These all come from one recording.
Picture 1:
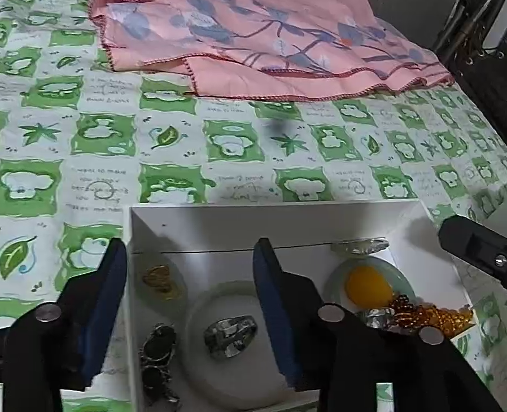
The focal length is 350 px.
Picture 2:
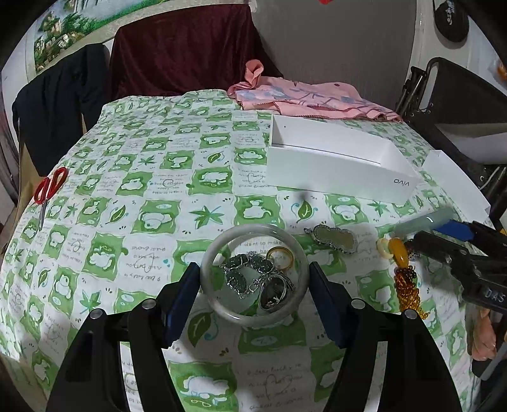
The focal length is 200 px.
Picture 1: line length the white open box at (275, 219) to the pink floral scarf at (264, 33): 26.3 cm
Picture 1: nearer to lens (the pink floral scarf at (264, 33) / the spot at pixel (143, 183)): the spot at pixel (143, 183)
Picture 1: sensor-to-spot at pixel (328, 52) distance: 35.8 cm
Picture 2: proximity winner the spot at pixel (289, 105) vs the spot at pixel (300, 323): the spot at pixel (300, 323)
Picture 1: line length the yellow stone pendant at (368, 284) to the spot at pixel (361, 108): 21.4 cm
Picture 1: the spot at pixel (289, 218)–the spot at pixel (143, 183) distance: 9.1 cm
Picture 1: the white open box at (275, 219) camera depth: 17.9 cm
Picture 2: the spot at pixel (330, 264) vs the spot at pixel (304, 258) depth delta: 2.6 cm
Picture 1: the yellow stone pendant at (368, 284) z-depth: 19.9 cm
